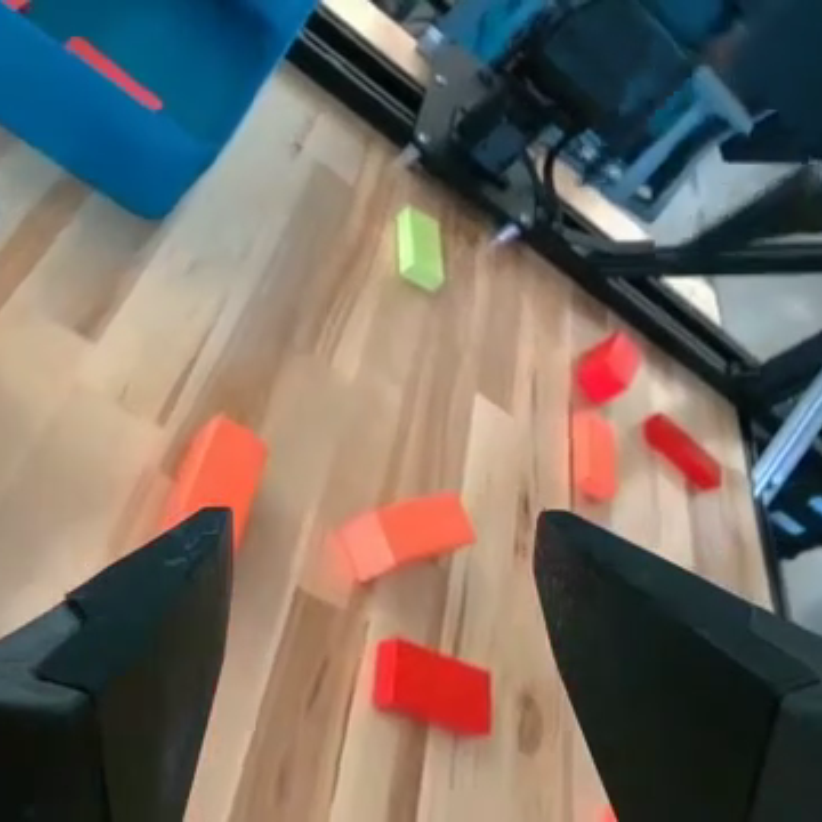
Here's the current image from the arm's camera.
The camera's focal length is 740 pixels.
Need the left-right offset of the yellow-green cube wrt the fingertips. 5.2 cm right.
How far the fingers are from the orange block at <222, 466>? Roughly 22.2 cm.
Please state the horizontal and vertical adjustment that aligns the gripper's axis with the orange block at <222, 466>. 5.9 cm left, 7.5 cm down.
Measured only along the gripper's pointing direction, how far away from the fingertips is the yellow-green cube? Roughly 44.4 cm.
